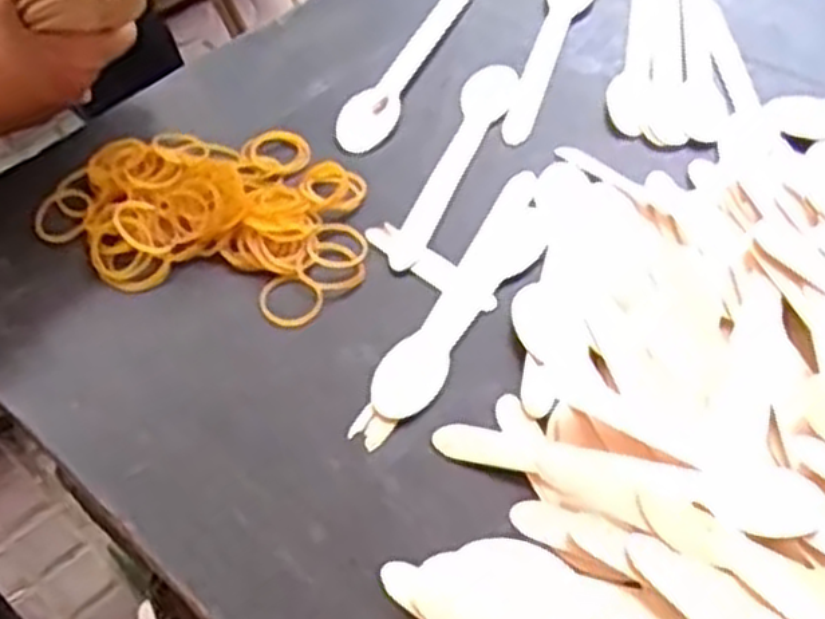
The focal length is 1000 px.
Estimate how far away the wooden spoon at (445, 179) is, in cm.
51.3
